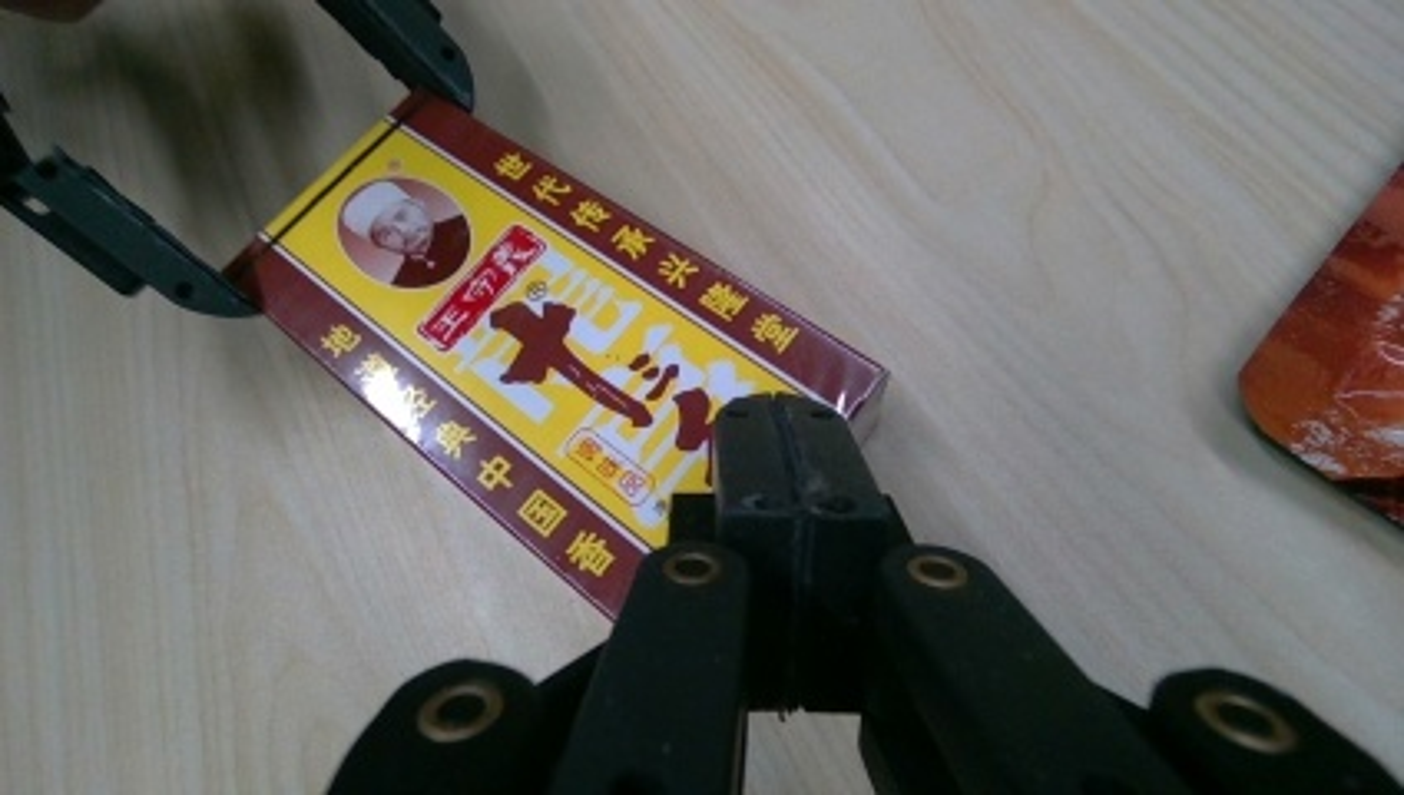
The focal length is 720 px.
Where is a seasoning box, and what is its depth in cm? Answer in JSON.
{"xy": [544, 339], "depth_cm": 12.7}
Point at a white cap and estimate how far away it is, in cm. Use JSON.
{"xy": [379, 193], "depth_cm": 14.6}
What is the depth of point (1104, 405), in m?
0.133
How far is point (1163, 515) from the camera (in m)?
0.124
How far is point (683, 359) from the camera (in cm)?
12.2
